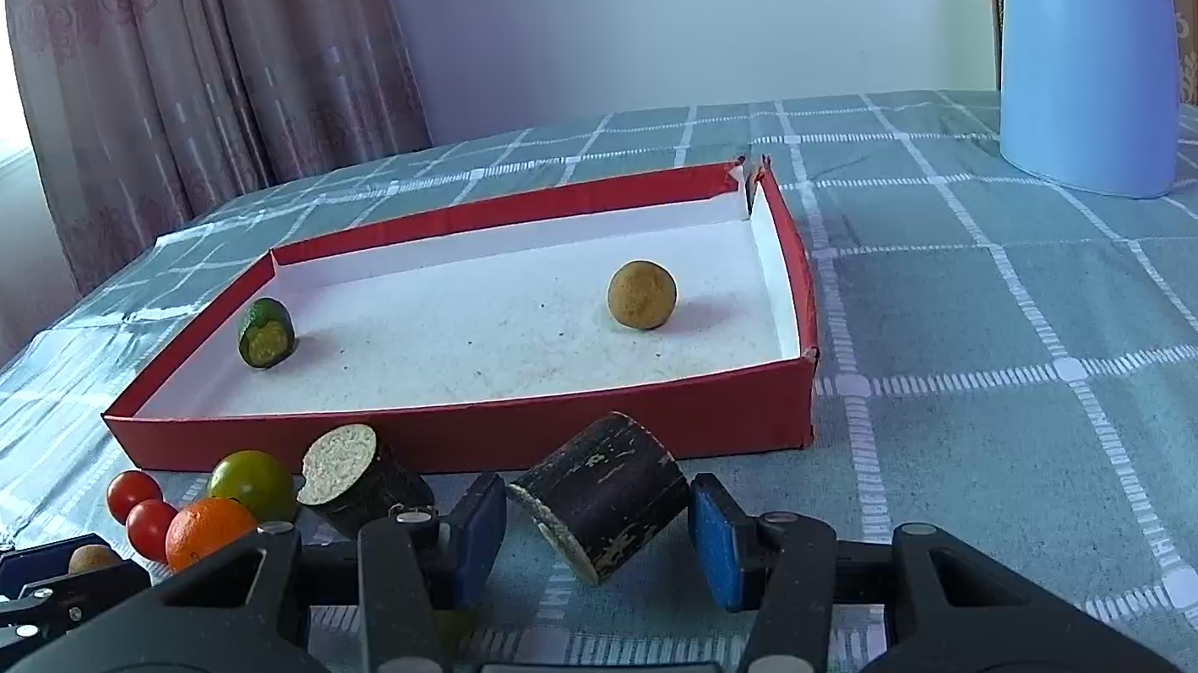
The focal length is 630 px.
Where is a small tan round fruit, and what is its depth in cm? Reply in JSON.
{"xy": [643, 294], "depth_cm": 26.0}
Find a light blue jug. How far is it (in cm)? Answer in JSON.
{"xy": [1089, 12], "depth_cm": 26.5}
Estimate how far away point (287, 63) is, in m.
1.026
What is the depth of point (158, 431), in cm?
22.6
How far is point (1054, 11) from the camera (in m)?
0.288
